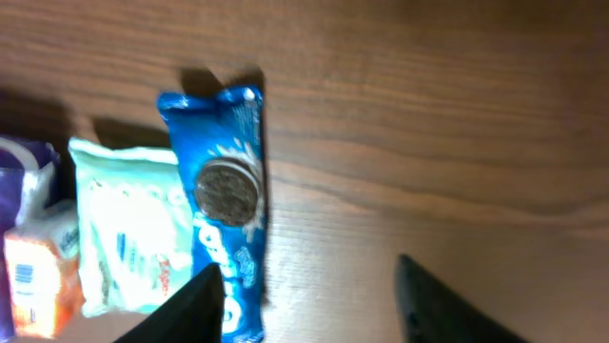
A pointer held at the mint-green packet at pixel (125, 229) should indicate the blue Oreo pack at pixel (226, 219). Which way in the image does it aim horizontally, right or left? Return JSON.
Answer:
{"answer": "right"}
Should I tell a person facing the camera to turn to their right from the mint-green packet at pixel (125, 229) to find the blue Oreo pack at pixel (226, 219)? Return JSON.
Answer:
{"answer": "no"}
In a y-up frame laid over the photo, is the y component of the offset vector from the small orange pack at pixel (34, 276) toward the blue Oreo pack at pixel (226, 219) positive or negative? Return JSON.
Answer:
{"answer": "positive"}
